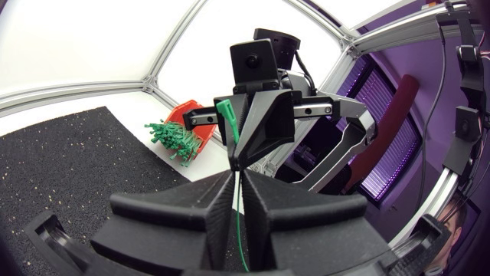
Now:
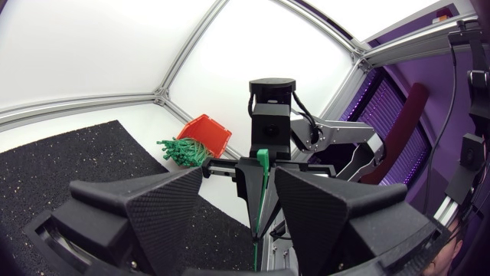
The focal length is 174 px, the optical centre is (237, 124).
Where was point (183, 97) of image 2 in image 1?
[171, 85]
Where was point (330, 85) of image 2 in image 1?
[319, 71]
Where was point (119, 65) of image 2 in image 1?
[108, 52]
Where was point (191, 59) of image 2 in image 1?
[180, 46]
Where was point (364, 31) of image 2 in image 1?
[352, 17]
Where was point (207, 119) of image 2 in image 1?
[196, 104]
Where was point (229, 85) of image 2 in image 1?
[217, 71]
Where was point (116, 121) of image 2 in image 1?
[104, 107]
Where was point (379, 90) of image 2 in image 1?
[369, 81]
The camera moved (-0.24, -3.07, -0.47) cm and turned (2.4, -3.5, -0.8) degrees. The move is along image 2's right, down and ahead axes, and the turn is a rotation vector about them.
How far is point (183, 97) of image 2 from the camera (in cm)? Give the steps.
Match in image 1: (171, 85)
Lens distortion: small
With the camera's turn undone = (171, 85) rotated by (-2.4, 3.5, 0.8) degrees = (184, 92)
Parallax in y = 92 − 97 = -5 px, too small to triangulate
Depth ≈ 83.4 cm
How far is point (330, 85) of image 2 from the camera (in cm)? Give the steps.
Match in image 1: (319, 71)
Lens distortion: too large to triangulate
Depth ≈ 70.4 cm
